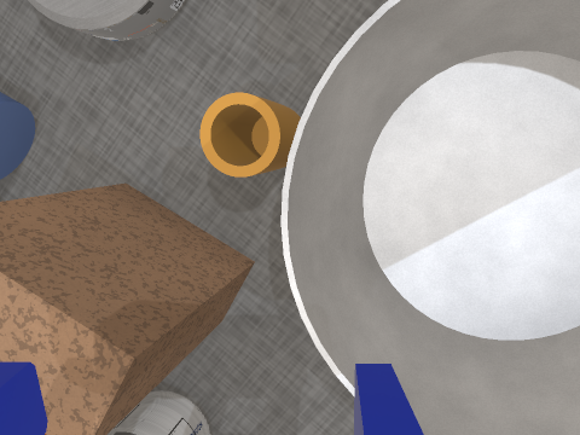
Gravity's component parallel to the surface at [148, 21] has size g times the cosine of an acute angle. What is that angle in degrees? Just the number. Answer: 0
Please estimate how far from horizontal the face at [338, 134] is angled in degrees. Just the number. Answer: 73
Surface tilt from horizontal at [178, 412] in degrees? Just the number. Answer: 90
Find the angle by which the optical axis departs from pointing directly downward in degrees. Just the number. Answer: 16
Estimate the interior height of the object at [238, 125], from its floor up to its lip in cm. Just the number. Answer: 5.4
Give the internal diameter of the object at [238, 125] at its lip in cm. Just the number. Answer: 2.4
